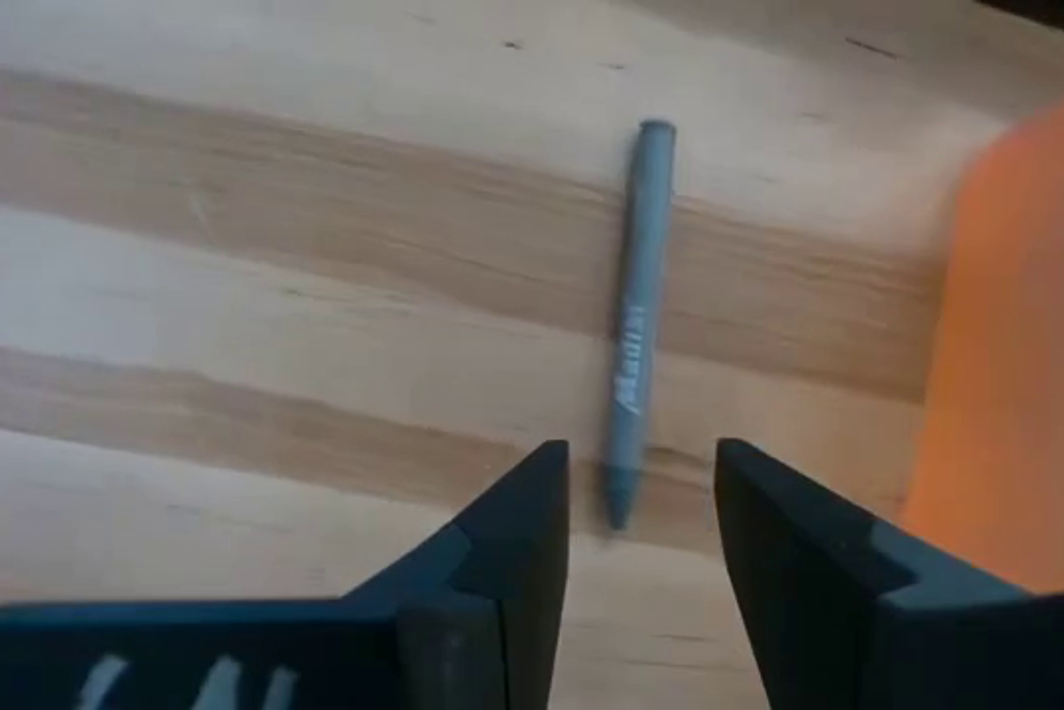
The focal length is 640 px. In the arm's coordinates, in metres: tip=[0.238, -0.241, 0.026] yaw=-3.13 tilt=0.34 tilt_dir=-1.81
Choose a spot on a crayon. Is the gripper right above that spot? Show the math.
Crayon: at (633, 314)
Spot straight below the gripper: (626, 435)
Gap right in the image ≈ 0.001 m
Gap up in the image ≈ 0.027 m
Image right, in the arm's axes = (cos(yaw), sin(yaw)) = (cos(-3.13), sin(-3.13)) = (-1.000, -0.012)
Image up, in the arm's axes = (-sin(yaw), cos(yaw)) = (0.012, -1.000)
Move = gap right * image right + gap up * image up = 0.001 * (-1.000, -0.012) + 0.027 * (0.012, -1.000) = (-0.001, -0.027) m
Goal = tip + move = (0.238, -0.241) + (-0.001, -0.027) = (0.237, -0.268) m
Distance to move = sqrt((-0.001)^2 + (-0.027)^2) = 0.027 m
Lined up (within 0.02 m)? 0.027 >= 0.02, so no
